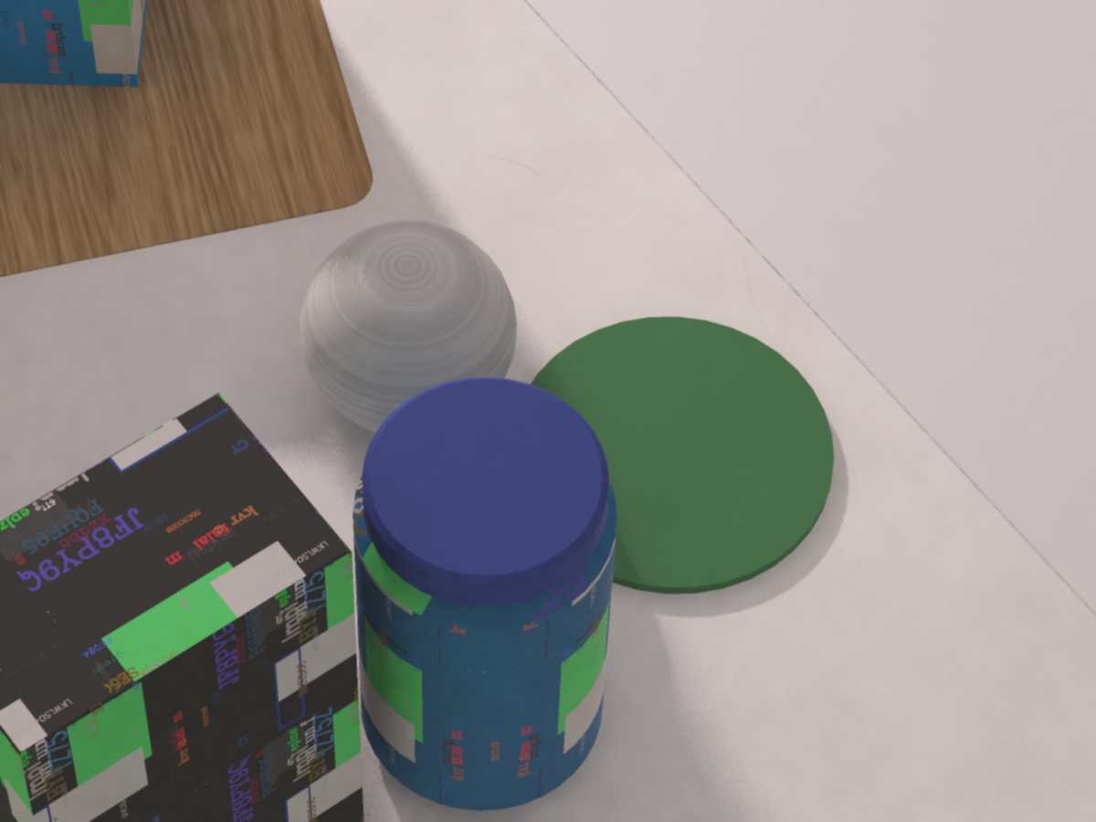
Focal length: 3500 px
Checking: how far is the jar near (483, 592) from the ball near (404, 318)?
A: 29.3cm
B: 14.8cm
C: 57.8cm

B

Estimate the distance from the camera to the ball near (404, 318).
A: 49.4cm
B: 104.4cm

B

I want to know how far the coaster near (698, 448) is from the camera.
A: 210.0cm
B: 109.1cm

B

The coaster near (698, 448) is how far from pixel (895, 510)?
A: 2.6cm
B: 6.4cm
C: 4.1cm

B

Calculate the distance from pixel (339, 464) to pixel (726, 402).
A: 12.3cm
B: 44.4cm
C: 23.4cm

A

Determine the distance from pixel (471, 579) to pixel (297, 258).
A: 6.9cm
B: 13.0cm
C: 45.7cm
D: 24.3cm

D

From where the camera stands, is the jar near (483, 592) or pixel (297, 258) closer?
A: pixel (297, 258)
B: the jar near (483, 592)

B

Assess if pixel (726, 402) is at a larger distance from the camera than pixel (471, 579).
A: No
B: Yes

B

